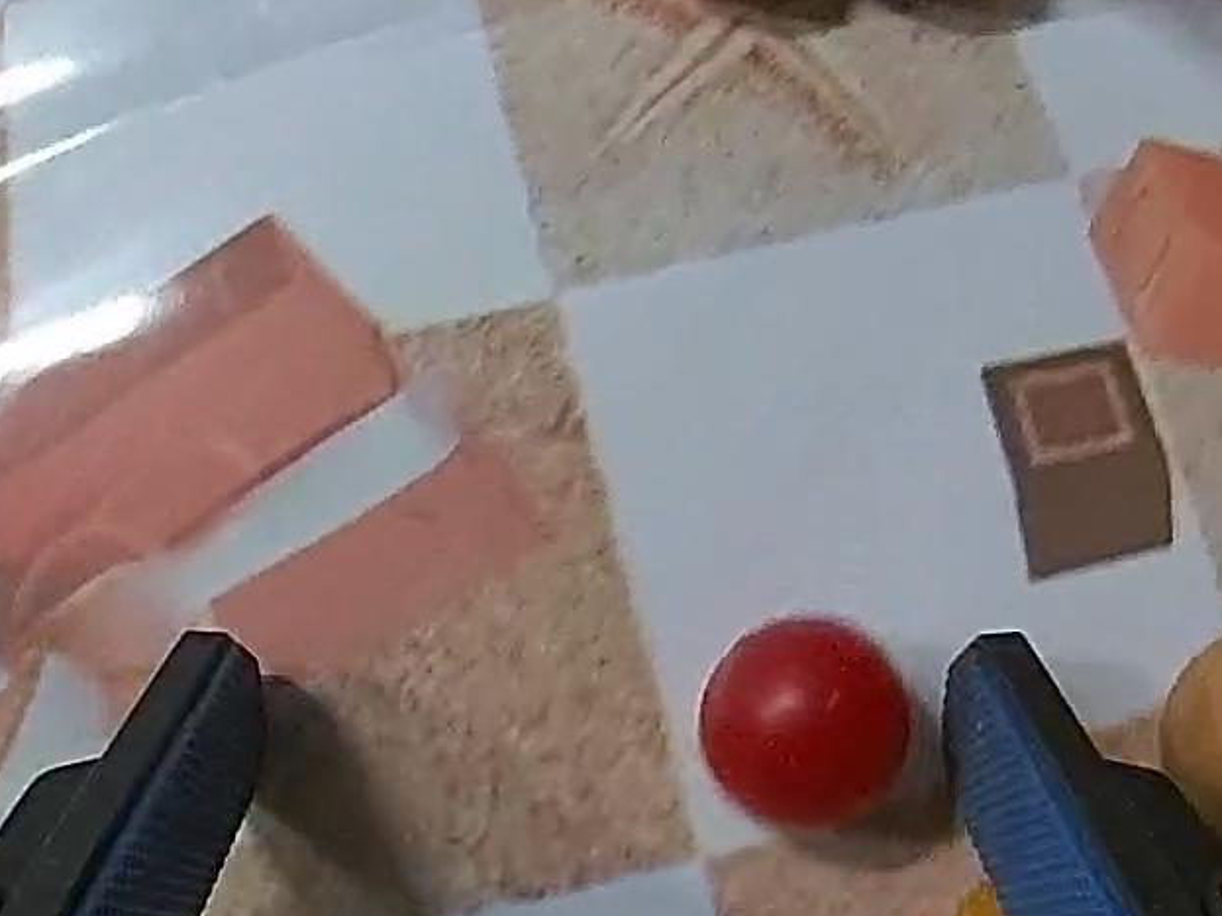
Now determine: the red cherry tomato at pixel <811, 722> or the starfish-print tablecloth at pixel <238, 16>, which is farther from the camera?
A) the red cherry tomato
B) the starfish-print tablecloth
B
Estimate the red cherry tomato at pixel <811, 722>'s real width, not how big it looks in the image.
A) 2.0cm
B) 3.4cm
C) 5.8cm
A
